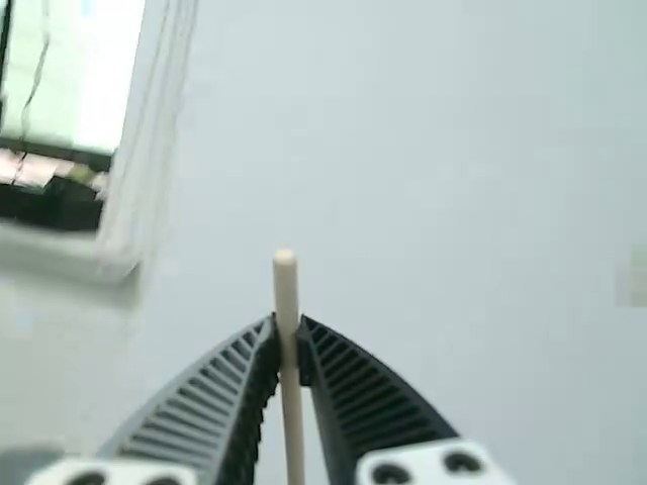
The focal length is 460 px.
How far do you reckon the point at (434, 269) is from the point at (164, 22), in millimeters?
418

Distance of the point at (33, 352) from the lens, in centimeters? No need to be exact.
61

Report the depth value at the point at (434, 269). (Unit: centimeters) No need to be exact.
51

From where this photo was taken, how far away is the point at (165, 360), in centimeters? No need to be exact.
58

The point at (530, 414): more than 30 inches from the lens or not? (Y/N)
N.

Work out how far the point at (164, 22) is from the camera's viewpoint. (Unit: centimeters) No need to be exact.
53

